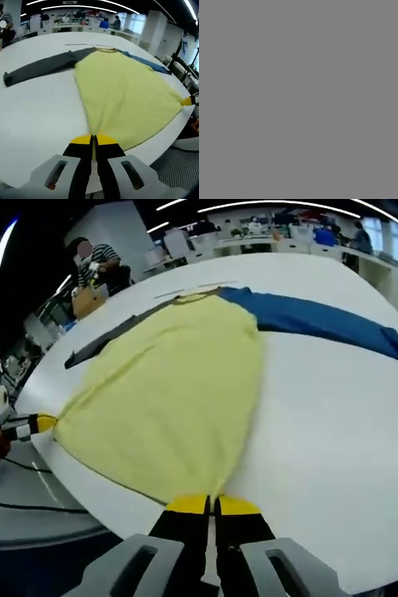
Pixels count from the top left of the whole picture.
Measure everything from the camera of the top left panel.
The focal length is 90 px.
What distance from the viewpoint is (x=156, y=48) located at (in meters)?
3.004

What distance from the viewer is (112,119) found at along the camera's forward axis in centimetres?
15.7

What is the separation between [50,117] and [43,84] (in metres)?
0.105

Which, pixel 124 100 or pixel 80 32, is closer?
pixel 124 100

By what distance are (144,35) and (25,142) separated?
15.794 ft

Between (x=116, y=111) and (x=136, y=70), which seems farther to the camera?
(x=136, y=70)

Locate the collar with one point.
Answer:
(104, 50)

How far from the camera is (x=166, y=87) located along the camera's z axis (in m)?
0.293

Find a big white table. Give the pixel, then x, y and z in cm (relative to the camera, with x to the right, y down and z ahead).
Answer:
(27, 120), at (-13.6, 4.2, 12.2)

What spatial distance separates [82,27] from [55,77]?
2.382 metres

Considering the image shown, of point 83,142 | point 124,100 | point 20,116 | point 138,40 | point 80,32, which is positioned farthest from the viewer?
point 138,40

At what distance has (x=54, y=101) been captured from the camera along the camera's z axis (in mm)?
165

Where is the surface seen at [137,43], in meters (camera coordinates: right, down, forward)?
(1.361, -1.917, 2.406)

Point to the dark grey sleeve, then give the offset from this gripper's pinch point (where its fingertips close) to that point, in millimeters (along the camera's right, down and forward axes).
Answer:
(40, 68), offset (-180, -148, 100)

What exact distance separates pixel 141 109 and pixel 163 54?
186.81 inches

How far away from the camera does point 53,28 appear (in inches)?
57.21

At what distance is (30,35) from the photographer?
48.55 inches

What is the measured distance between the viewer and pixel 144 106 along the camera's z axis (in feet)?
0.638

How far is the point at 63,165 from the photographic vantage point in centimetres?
5.5

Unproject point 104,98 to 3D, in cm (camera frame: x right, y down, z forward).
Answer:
(1.0, -0.1, 18.7)
